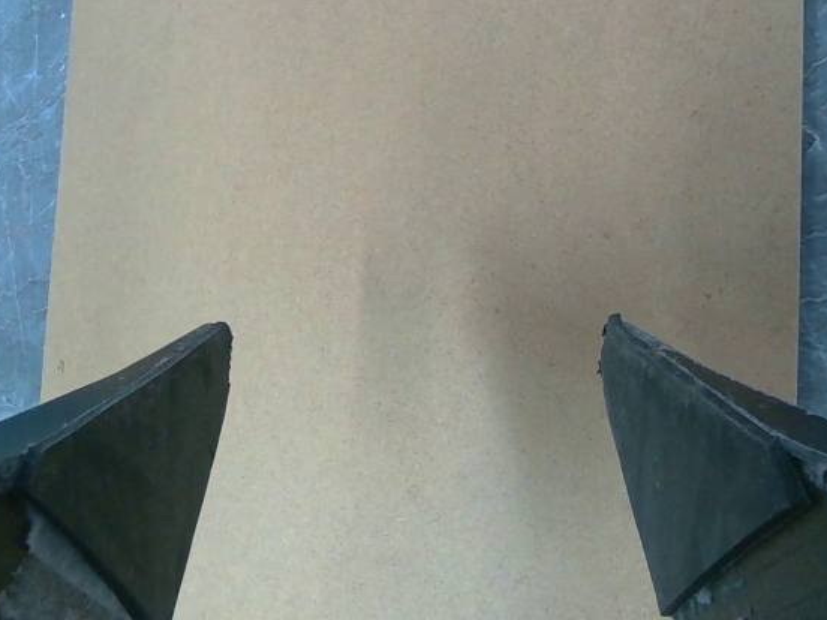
<question>would 200 mm of forward travel leave the gripper short of the brown backing board located at (430, 147)
(yes/no)</question>
<answer>no</answer>
<question>Which direction and how far sideways to align the fingertips with the brown backing board located at (430, 147) in mm?</question>
<answer>It comes to 5 mm to the right.</answer>
